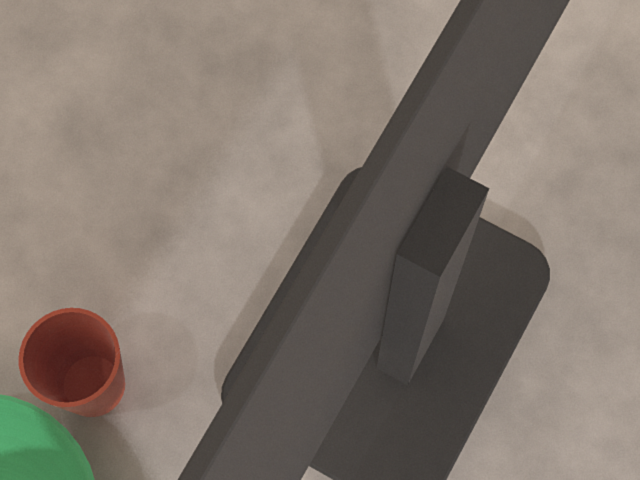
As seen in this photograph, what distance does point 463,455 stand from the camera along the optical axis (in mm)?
905

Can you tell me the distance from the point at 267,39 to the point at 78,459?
356 millimetres

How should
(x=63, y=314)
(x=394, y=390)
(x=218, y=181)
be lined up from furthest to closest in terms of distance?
(x=218, y=181) > (x=394, y=390) > (x=63, y=314)

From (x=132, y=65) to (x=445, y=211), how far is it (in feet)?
1.354

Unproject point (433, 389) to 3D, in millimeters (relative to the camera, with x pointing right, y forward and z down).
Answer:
(80, 910, 105)

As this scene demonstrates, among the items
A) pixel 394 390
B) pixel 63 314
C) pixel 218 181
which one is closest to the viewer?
pixel 63 314

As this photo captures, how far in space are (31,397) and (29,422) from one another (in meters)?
0.043

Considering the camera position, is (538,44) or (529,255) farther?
(529,255)

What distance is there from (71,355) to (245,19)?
11.72 inches

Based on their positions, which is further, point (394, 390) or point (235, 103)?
point (235, 103)

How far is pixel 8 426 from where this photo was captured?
887 mm

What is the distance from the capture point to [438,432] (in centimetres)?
90.0

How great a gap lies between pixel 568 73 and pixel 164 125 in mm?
313

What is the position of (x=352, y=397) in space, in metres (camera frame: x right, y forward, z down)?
(0.023, 0.908, 0.111)

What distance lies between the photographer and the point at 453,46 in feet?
1.631

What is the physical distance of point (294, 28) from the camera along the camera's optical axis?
100.9cm

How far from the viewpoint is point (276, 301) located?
3.052 ft

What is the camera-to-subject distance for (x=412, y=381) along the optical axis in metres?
0.912

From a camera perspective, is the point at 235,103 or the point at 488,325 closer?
the point at 488,325

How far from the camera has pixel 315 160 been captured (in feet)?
3.198

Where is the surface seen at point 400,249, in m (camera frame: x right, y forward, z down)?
(0.041, 0.659, 0.005)

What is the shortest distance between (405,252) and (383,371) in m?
0.268

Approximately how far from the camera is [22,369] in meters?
0.833
